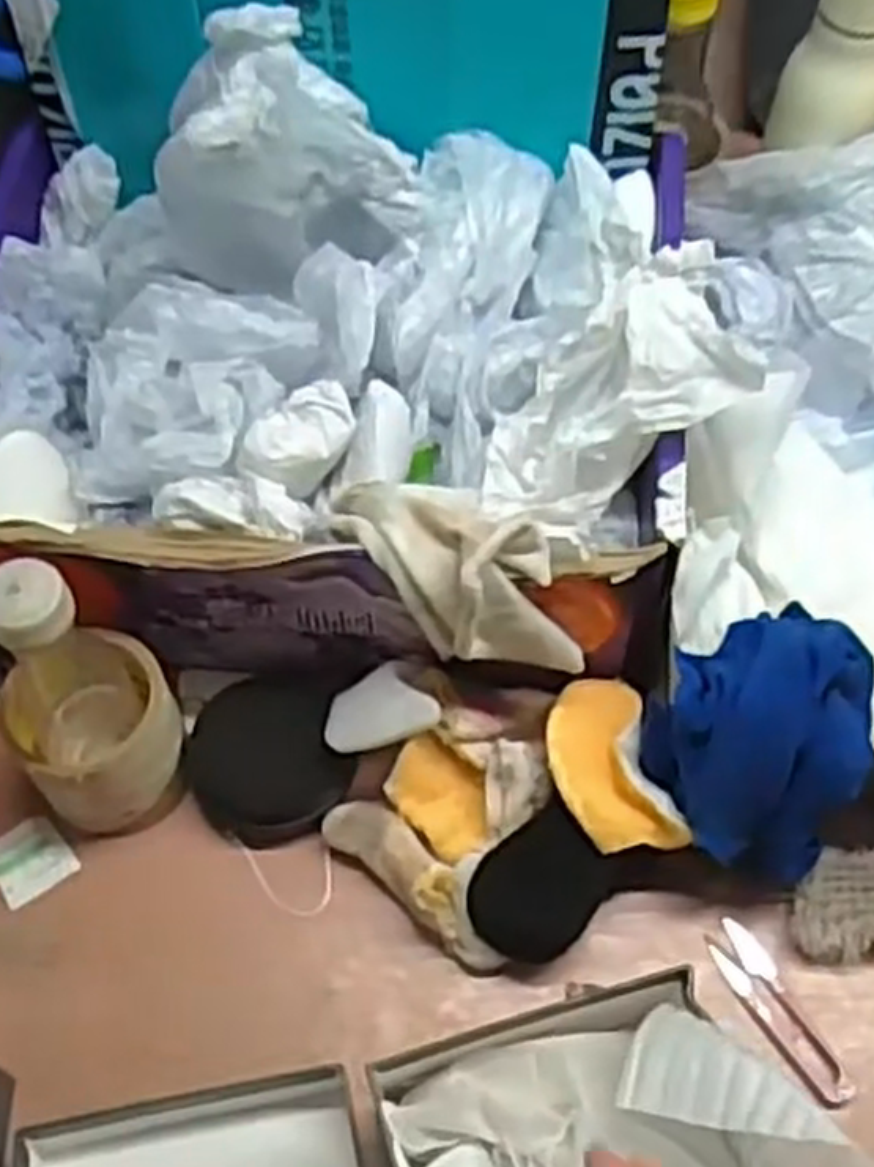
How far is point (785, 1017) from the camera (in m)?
0.63
